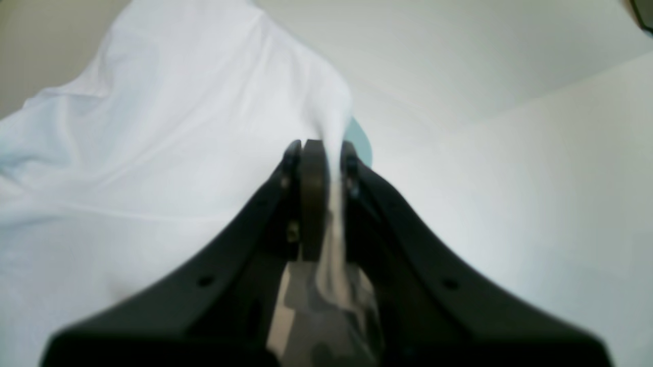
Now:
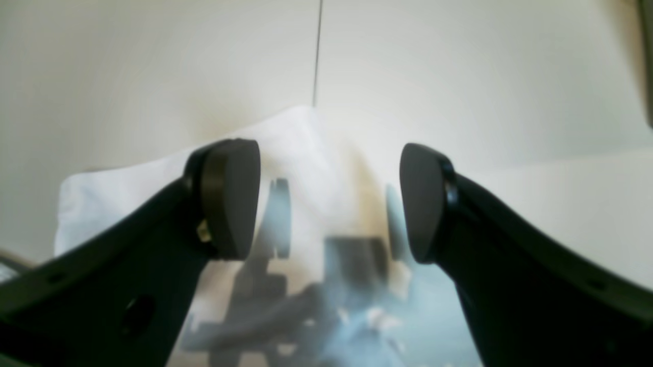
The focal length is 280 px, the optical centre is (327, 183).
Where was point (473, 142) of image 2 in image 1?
[420, 104]
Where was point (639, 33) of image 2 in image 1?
out of view
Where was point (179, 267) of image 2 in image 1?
on the gripper
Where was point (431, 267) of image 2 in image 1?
hidden
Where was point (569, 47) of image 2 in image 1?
out of view
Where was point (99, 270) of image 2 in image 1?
on the gripper
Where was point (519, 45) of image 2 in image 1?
out of view
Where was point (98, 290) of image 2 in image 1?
on the gripper
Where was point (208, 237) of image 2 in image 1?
on the gripper
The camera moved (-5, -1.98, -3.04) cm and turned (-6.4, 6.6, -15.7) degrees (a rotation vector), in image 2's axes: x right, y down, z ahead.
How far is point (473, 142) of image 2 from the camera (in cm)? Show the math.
Match in image 1: (420, 104)
Lens distortion: small
Corrected for the turn = (420, 104) rotated by (6.4, -6.6, 15.7) degrees = (410, 97)
Parallax in x = 410 - 473 = -63 px
Pixels from centre = 410 - 327 = 83 px
Depth = (focal length × move right - pixels from centre × move ahead) / parallax = (280 × (-5) - 83 × (-3.04)) / (-63) = (-1400 - (-252.32)) / (-63) = -1147.68 / (-63) = 18.2 cm
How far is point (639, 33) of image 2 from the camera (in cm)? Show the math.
Match in image 1: out of view, so can't triangulate
Depth by eye ≈ 18.4 cm
